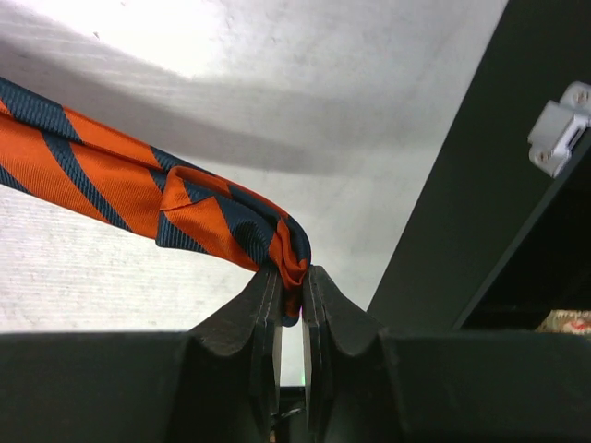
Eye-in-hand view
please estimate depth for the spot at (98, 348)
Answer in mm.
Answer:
Roughly 32 millimetres from the viewpoint.
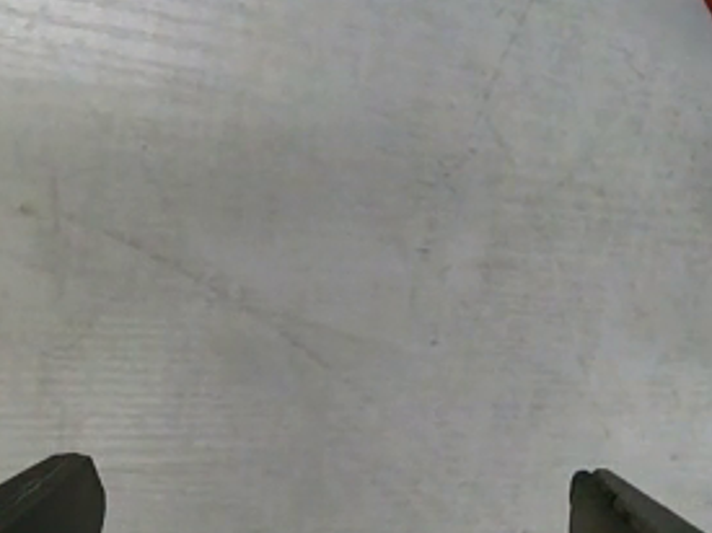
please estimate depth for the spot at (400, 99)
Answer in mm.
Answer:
Roughly 272 millimetres from the viewpoint.
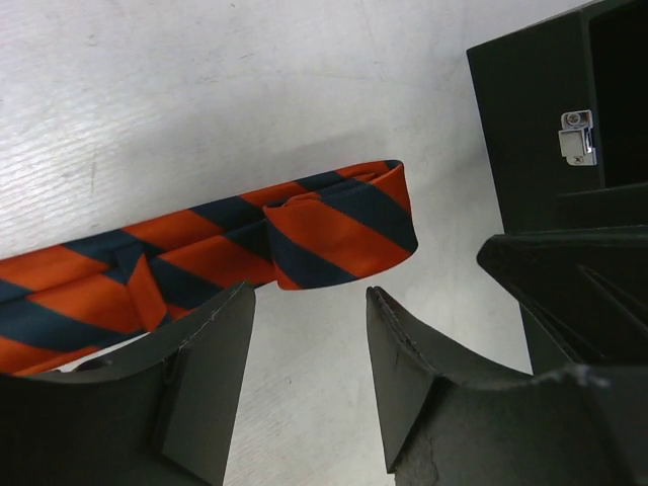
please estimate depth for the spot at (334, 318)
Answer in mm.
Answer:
Roughly 256 millimetres from the viewpoint.
